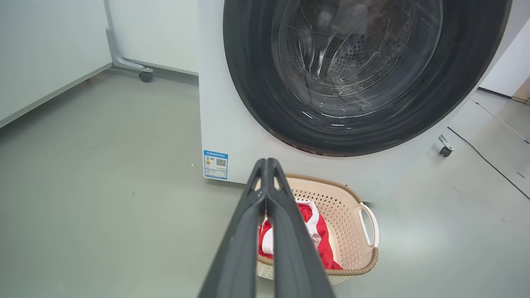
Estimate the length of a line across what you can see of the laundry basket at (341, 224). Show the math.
Real span ≈ 23.3 cm
Opposite edges: (322, 179), (362, 274)
Span in pixels = √((362 − 322)² + (274 − 179)²) = 103 px
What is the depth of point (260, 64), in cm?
39.8
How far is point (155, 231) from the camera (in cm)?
50.6
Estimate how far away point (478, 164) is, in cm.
119.8
